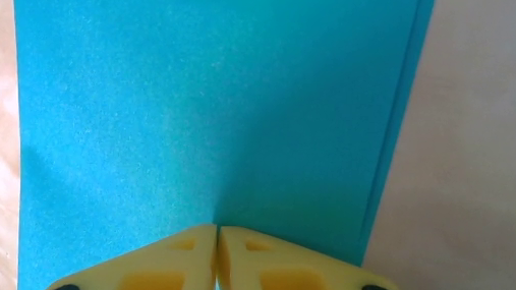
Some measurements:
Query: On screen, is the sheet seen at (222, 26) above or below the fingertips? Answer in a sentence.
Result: The sheet seen at (222, 26) appears above the fingertips in the picture.
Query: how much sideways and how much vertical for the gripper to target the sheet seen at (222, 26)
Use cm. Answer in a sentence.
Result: To face the sheet seen at (222, 26) head-on, the hand should translate 0.1 centimetres left and 5.0 centimetres up.
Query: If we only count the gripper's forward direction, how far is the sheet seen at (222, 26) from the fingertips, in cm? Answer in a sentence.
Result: Only counting the approach direction, the sheet seen at (222, 26) is forward of the fingertip plane by 0.6 centimetres.
